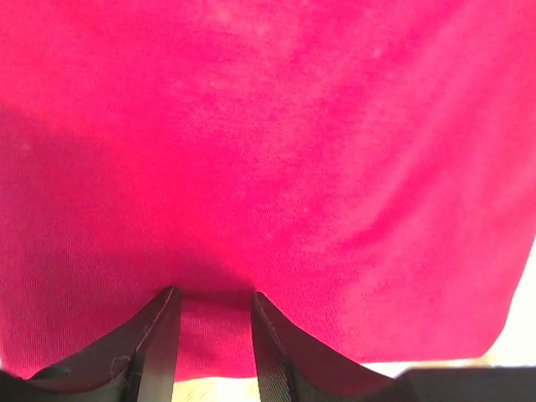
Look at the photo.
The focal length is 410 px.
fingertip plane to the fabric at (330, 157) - 1.0 in
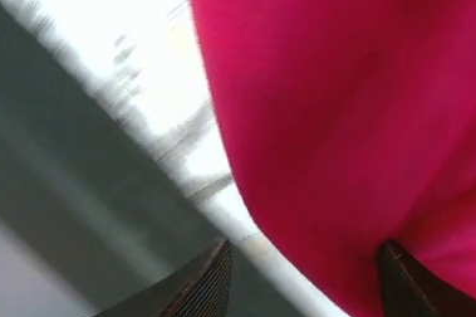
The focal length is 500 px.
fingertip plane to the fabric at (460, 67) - 0.3 in
